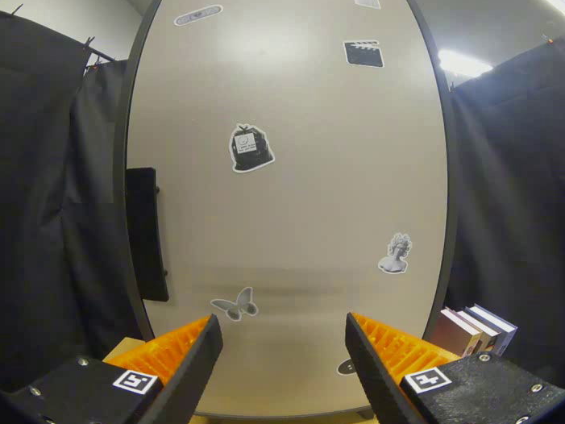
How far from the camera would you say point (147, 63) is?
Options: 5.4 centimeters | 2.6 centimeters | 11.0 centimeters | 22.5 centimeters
22.5 centimeters
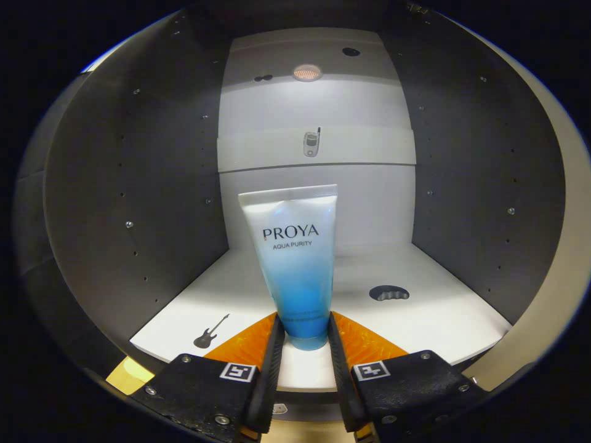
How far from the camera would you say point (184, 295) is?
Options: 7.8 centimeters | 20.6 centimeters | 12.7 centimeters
20.6 centimeters
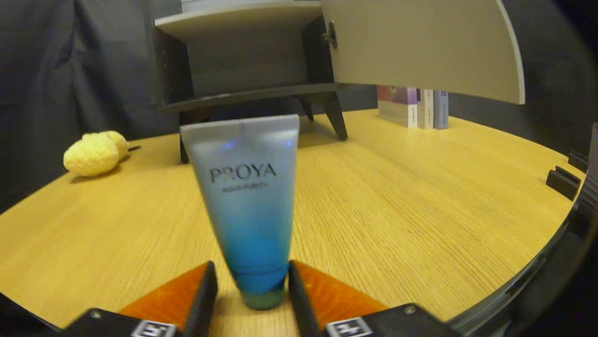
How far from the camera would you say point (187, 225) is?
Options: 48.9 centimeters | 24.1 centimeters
24.1 centimeters
